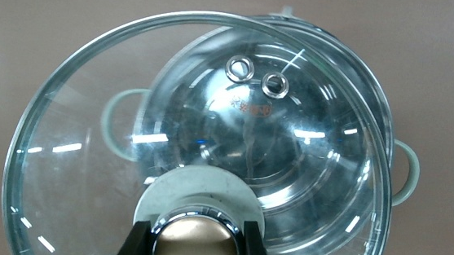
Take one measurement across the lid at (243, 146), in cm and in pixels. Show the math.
Real span ≈ 22.5 cm
Edge pixels: (13, 140), (385, 150)
Span in the image = √((385 - 13)² + (150 - 140)²) = 372 px
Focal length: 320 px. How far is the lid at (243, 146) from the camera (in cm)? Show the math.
Distance = focal length · real span / span in the image = 320 · 22.5 / 372 = 19.4 cm
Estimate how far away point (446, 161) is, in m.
0.435
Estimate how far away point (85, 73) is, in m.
0.197
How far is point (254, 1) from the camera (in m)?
0.406
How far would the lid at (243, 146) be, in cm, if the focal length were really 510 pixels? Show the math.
Distance = focal length · real span / span in the image = 510 · 22.5 / 372 = 30.8 cm
